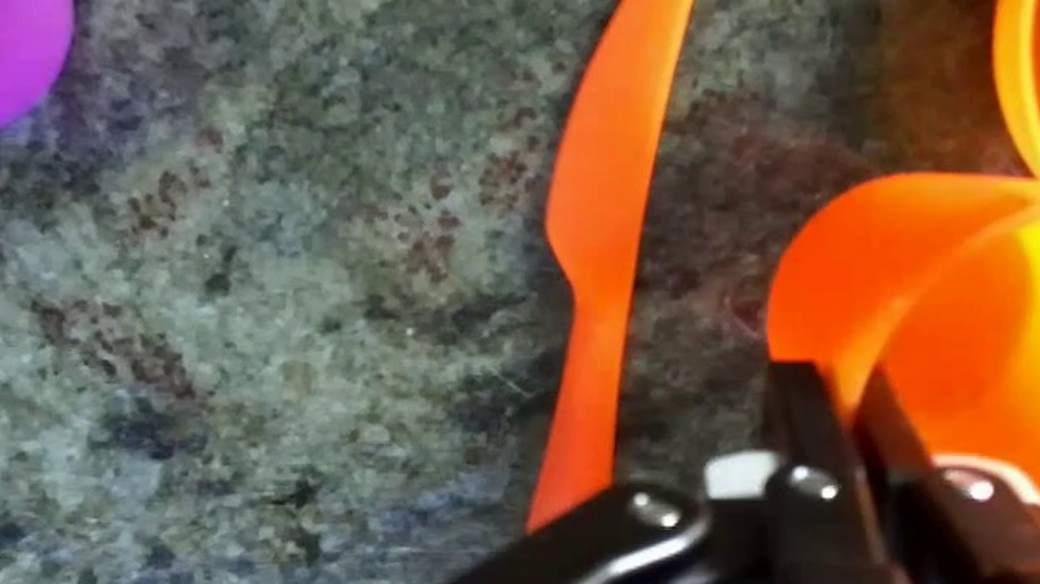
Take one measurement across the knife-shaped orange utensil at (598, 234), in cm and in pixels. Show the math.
Physical span ~ 2.3 cm
Opposite edges: (544, 225), (640, 242)
Span in the image = sqrt((640 - 544)**2 + (242 - 225)**2) = 97 px
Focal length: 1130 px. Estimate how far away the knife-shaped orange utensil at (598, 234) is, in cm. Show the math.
Distance = focal length * physical span / span in the image = 1130 * 2.3 / 97 = 26.8 cm
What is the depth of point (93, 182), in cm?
25.7
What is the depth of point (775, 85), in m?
0.26
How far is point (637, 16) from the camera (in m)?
0.26
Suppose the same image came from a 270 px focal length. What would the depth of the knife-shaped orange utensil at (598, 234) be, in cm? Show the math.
Distance = focal length * physical span / span in the image = 270 * 2.3 / 97 = 6.4 cm
